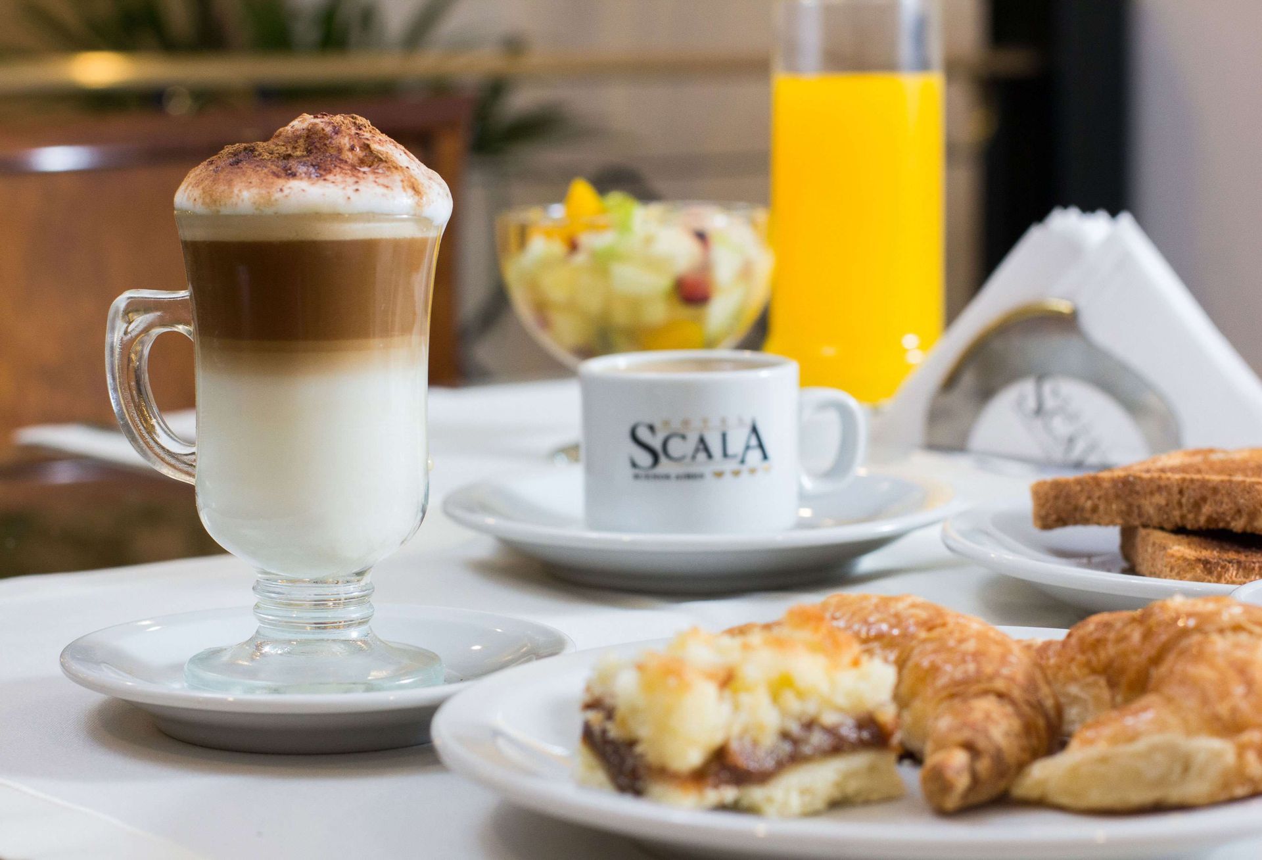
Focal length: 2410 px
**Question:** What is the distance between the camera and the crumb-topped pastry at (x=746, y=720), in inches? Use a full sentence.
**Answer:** From where the picture was taken, the crumb-topped pastry at (x=746, y=720) is about 20.8 in away.

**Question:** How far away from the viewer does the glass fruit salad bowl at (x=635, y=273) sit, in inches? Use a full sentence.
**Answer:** Measured from the camera, the glass fruit salad bowl at (x=635, y=273) is 43.9 in away.

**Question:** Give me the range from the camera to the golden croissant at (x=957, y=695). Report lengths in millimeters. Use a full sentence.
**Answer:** From where the picture was taken, the golden croissant at (x=957, y=695) is about 545 mm away.

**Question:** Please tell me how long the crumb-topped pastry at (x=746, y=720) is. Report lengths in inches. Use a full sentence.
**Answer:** Taking its longest dimension, the crumb-topped pastry at (x=746, y=720) measures about 2.7 in.

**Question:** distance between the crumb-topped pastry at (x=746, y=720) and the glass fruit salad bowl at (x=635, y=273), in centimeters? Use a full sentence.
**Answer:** distance from the crumb-topped pastry at (x=746, y=720) to the glass fruit salad bowl at (x=635, y=273) is roughly 60.2 cm

